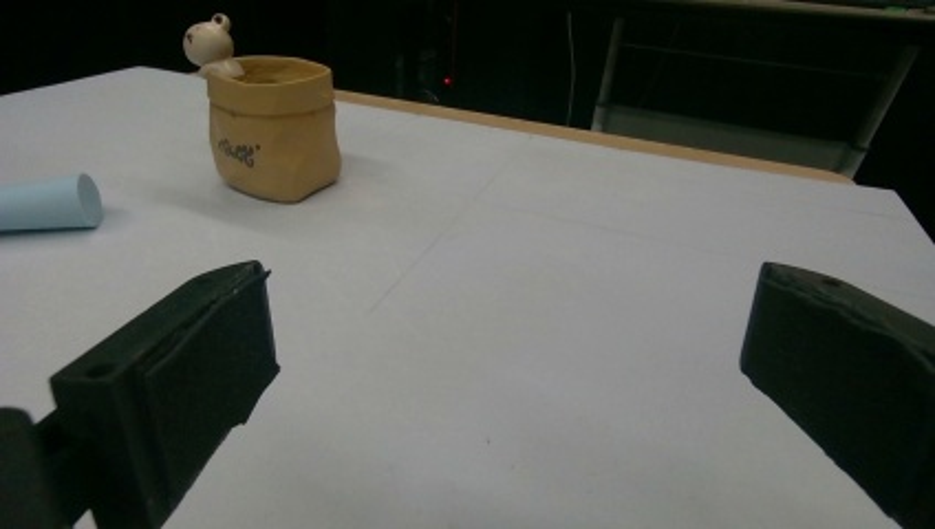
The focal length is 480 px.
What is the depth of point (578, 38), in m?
1.535
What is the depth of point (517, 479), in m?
0.159
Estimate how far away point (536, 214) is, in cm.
31.3
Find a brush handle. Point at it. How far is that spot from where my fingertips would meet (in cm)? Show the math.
Where the fingertips would meet: pixel (504, 292), depth ≈ 11.2 cm
Brush handle: pixel (51, 203), depth ≈ 26.0 cm
Forward = object depth - fingertip depth = 26.0 - 11.2 = 14.8 cm
Right of the fingertips ≈ -23.5 cm
Down from the fingertips ≈ -3.9 cm
Distance = sqrt(forward^2 + right^2 + down^2) = sqrt(14.8^2 + (-23.5)^2 + (-3.9)^2) = 28.0 cm
